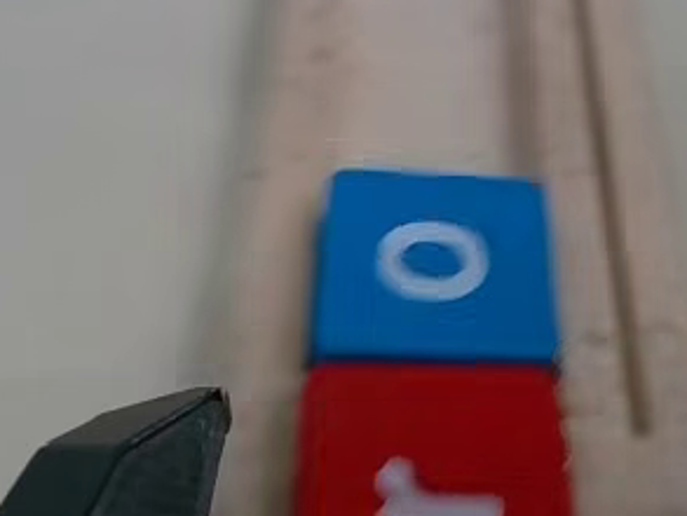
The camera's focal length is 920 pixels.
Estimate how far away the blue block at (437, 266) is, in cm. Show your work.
True size: about 3.0 cm
Edge pixels: (320, 264), (550, 269)
Apparent size = sqrt((550 - 320)^2 + (269 - 264)^2) = 230 px
Distance from the camera = focal length * true size / apparent size = 920 * 3.0 / 230 = 12.0 cm
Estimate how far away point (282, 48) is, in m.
0.16
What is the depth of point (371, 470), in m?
0.10
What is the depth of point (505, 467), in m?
0.10
